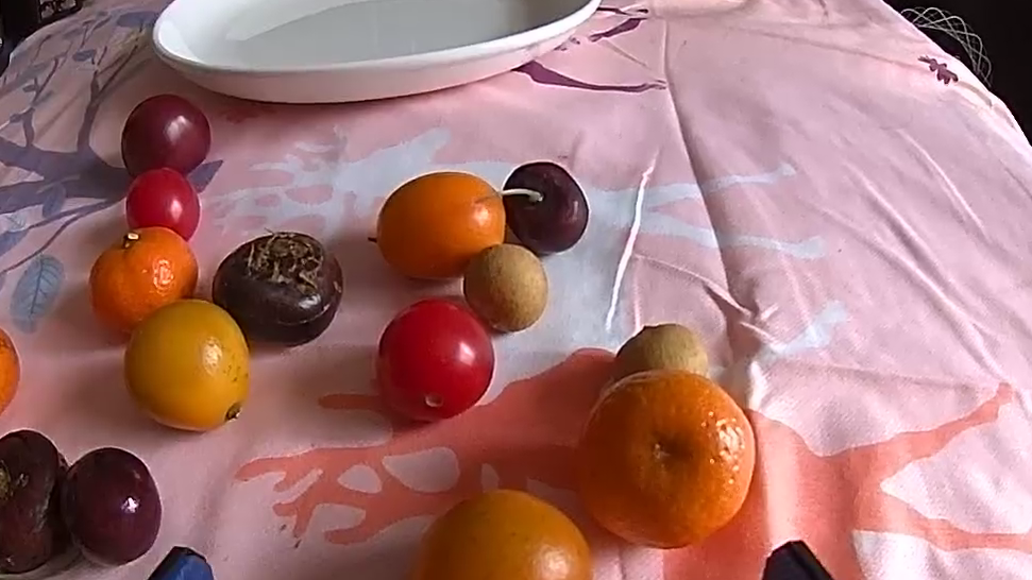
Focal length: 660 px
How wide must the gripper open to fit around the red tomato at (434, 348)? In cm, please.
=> around 3.0 cm
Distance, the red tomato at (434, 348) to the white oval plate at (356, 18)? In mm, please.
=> around 296 mm
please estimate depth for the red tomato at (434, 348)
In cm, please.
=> around 16.3 cm
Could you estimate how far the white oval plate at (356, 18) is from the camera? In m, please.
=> around 0.359 m
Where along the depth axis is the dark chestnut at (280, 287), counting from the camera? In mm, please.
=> around 184 mm
